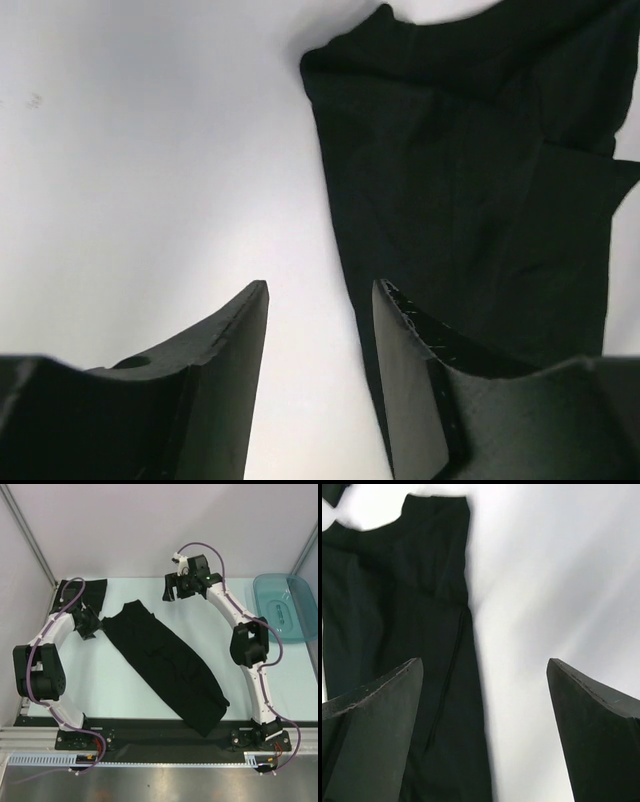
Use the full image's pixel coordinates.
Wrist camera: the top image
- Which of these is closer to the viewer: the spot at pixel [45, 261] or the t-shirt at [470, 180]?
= spot at pixel [45, 261]
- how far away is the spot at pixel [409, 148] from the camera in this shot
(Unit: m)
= 0.231
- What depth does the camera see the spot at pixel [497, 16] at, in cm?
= 22.4
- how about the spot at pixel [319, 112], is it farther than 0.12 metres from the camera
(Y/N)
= Y
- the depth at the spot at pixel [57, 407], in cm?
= 3.8
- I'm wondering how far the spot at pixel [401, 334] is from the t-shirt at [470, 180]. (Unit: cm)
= 17.9
